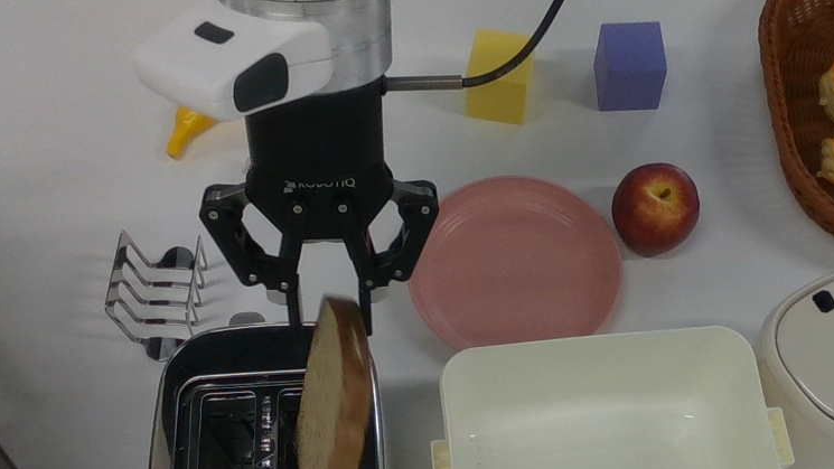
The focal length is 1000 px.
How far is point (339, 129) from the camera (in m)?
0.520
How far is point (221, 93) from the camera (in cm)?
45.2
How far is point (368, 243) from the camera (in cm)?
59.4
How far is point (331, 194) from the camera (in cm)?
56.9
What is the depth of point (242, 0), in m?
0.471
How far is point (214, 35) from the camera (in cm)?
47.0
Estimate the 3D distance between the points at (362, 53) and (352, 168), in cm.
6.6
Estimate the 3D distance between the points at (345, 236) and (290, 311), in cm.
6.9
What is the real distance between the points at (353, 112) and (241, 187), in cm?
9.4
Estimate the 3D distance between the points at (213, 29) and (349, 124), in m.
0.083
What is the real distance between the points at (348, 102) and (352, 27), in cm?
4.4
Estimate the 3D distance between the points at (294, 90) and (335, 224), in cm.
11.3
